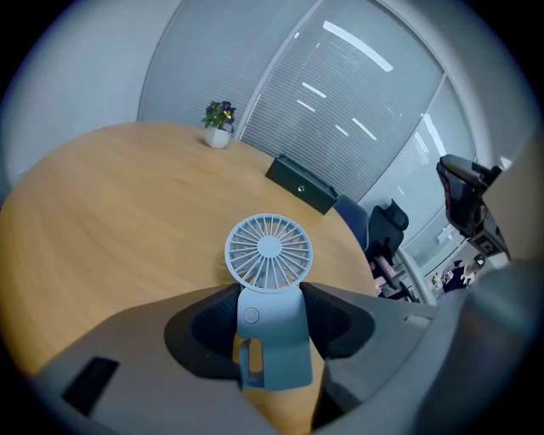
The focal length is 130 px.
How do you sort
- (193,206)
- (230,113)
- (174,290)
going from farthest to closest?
1. (230,113)
2. (193,206)
3. (174,290)

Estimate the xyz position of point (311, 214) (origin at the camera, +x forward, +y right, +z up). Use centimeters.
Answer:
(36.8, 11.7, 0.9)

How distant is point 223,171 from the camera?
296 mm

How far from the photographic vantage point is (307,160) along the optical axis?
2.831 ft

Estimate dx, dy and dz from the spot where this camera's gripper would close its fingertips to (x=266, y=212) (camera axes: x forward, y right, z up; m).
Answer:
(0.147, -0.018, 0.063)

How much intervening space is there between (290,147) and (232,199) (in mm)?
777

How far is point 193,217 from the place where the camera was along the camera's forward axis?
16.2 centimetres

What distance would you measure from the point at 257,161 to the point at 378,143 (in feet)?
3.011

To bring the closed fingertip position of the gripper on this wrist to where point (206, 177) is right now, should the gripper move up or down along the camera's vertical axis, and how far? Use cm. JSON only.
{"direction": "up", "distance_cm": 13.5}

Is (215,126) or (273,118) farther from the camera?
(273,118)

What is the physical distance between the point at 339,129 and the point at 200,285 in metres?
1.041

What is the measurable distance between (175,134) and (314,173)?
2.861 feet

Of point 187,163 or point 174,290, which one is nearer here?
point 174,290

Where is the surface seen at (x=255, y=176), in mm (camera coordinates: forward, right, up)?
(367, -48, 122)

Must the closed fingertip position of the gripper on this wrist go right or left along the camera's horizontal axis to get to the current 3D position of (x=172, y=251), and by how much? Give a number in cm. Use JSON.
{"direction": "left", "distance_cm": 11.4}

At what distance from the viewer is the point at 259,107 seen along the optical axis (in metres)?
0.696

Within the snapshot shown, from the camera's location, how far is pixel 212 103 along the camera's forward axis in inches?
12.30

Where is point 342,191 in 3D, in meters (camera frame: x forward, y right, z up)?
(0.950, 0.568, 0.210)

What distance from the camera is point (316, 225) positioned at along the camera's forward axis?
0.334 metres

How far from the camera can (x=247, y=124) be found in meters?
0.768

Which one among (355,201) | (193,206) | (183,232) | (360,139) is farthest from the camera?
(355,201)

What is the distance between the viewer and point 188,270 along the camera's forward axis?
11.3 centimetres

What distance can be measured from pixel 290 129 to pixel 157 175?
84.7 cm

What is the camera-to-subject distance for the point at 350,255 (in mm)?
316

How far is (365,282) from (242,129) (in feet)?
3.395

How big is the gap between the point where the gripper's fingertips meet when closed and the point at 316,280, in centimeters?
11.4

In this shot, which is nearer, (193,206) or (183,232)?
(183,232)
